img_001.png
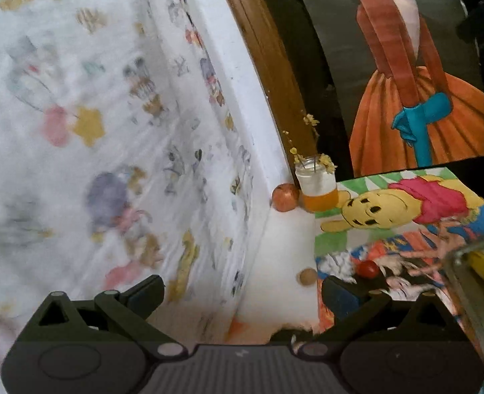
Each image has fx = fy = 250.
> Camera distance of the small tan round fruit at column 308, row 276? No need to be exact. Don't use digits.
Thirteen inches
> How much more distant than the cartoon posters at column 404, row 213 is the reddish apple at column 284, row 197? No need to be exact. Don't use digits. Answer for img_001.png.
Six inches
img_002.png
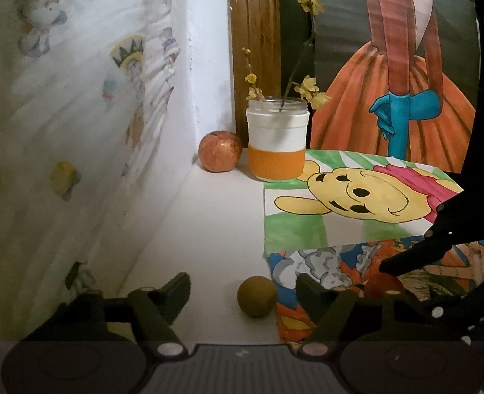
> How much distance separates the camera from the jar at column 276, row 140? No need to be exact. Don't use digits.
Twelve inches
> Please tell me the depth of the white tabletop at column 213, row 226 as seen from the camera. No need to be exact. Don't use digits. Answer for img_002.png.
Ten inches
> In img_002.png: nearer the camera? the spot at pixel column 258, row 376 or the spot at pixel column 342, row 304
The spot at pixel column 258, row 376
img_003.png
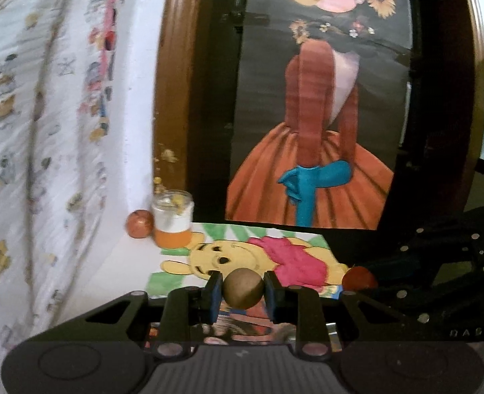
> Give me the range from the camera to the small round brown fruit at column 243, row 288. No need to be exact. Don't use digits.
Five inches
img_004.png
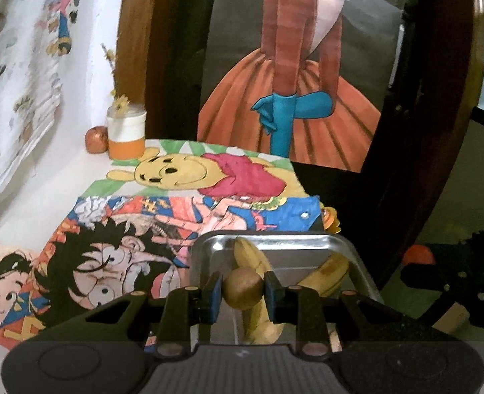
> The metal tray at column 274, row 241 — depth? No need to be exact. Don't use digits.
Twelve inches
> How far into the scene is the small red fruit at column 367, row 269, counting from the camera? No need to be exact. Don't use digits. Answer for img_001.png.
Twelve inches
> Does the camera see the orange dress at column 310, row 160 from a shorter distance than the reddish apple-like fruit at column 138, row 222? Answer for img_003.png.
Nope
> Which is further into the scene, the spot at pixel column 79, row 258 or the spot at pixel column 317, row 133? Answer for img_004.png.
The spot at pixel column 317, row 133
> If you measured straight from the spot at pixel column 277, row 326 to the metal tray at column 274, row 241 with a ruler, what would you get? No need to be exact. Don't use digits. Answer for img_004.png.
Five inches
